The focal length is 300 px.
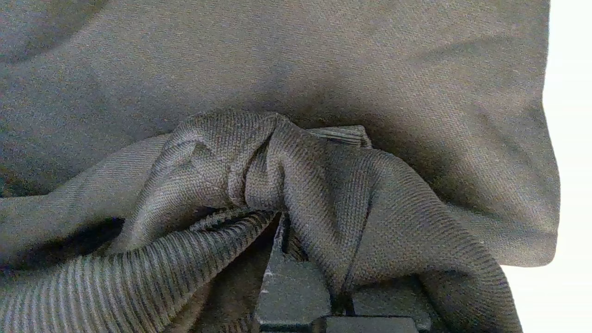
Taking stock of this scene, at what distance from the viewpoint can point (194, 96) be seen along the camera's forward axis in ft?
0.41

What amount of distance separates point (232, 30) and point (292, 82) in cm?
3.1

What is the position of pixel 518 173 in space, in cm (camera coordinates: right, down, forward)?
(8.7, 0.2, 11.5)

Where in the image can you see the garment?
(370,194)

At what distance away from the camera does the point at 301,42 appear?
0.380ft

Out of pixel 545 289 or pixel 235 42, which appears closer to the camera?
pixel 235 42

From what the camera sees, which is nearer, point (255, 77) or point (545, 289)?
point (255, 77)

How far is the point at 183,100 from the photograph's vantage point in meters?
0.12

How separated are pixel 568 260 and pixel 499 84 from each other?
0.385 ft

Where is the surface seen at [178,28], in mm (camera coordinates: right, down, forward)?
(-47, -55, 118)

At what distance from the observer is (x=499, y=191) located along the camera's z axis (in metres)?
0.12

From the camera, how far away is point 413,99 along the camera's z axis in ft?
0.38

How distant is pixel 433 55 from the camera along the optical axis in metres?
0.11

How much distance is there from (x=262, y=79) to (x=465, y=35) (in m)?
0.08

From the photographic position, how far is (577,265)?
0.16m

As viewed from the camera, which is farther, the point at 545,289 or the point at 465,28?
the point at 545,289

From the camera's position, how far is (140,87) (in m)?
0.12

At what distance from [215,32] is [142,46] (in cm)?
3.0
